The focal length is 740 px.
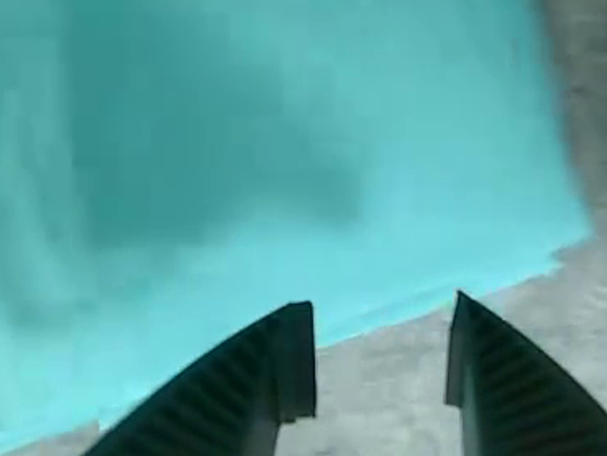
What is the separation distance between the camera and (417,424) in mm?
177

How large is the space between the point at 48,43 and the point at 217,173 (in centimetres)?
3.9

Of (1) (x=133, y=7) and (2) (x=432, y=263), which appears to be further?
(2) (x=432, y=263)

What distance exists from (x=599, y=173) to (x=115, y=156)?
0.099 metres

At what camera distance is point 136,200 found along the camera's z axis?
0.501 feet

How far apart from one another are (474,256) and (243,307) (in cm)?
5.2

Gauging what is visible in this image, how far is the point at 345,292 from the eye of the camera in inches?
6.39

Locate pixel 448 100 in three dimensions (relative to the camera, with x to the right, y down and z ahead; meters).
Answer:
(0.029, -0.025, 0.145)

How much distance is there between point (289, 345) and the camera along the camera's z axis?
121mm

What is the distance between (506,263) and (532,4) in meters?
0.055

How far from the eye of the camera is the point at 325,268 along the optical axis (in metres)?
0.160

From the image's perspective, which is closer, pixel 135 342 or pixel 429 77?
pixel 429 77

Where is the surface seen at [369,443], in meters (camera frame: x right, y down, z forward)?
(0.016, 0.052, 0.179)

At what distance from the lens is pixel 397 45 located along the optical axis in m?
0.141

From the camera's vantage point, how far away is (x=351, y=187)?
0.500 ft

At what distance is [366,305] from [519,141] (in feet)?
0.159

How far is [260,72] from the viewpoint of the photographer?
14.3cm

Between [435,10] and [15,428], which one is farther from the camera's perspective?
[15,428]

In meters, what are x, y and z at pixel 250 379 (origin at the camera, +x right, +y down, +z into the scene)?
(-0.008, 0.023, 0.112)

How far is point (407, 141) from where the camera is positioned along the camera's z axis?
148mm

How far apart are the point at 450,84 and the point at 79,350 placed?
0.098 m
